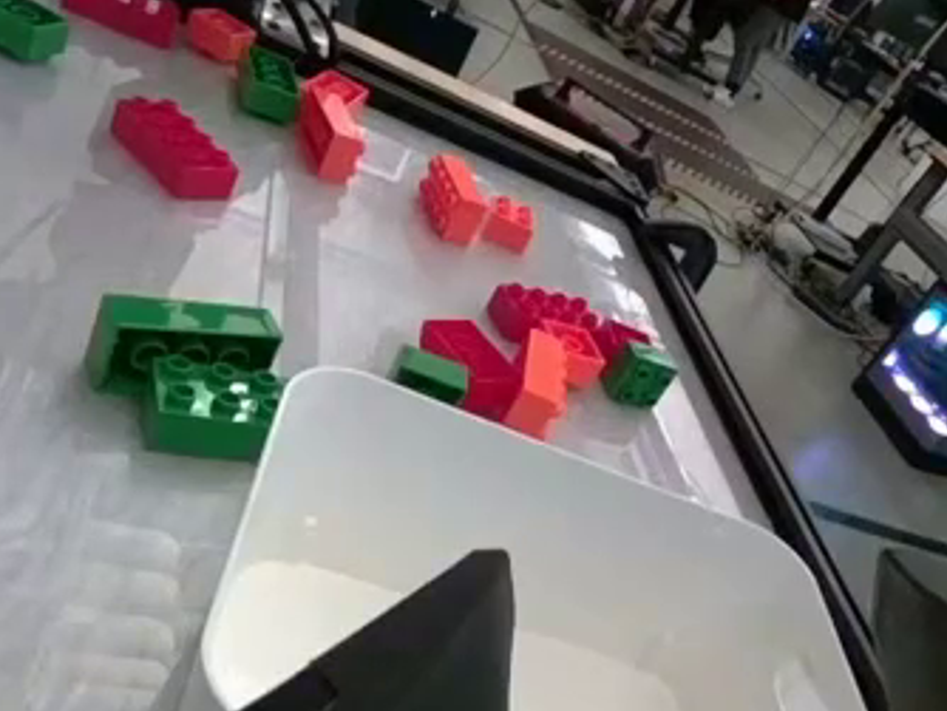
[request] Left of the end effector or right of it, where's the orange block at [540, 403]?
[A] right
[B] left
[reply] [B] left
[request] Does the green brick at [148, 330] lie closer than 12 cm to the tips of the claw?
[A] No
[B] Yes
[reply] [A] No
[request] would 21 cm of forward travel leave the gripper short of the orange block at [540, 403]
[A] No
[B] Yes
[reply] [B] Yes
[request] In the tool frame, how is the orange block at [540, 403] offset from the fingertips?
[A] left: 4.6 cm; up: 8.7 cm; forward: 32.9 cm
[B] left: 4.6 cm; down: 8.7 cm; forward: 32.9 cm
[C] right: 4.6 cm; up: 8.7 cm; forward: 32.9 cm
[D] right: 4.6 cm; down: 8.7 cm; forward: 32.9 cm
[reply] [B] left: 4.6 cm; down: 8.7 cm; forward: 32.9 cm
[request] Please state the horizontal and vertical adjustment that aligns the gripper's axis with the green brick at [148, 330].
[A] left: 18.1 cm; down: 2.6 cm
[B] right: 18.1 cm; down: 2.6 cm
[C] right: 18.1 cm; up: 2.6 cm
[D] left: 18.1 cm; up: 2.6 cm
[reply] [A] left: 18.1 cm; down: 2.6 cm
